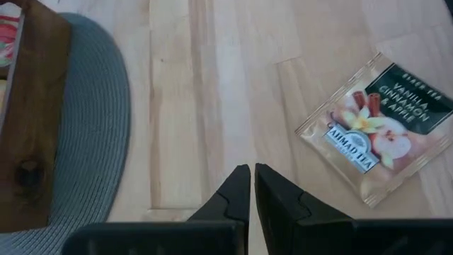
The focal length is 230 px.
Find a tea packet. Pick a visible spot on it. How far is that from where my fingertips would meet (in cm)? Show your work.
Where the fingertips would meet: at (249, 169), depth: about 11.0 cm
Tea packet: at (378, 130), depth: about 13.7 cm
Ahead = object depth - fingertip depth = 13.7 - 11.0 = 2.7 cm
Right of the fingertips: about 8.0 cm
Down from the fingertips: about -1.8 cm
Total distance = sqrt(ahead^2 + right^2 + down^2) = sqrt(2.7^2 + 8.0^2 + (-1.8)^2) = 8.6 cm
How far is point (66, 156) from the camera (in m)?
0.235
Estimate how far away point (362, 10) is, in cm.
16.3
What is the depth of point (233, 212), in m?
0.062
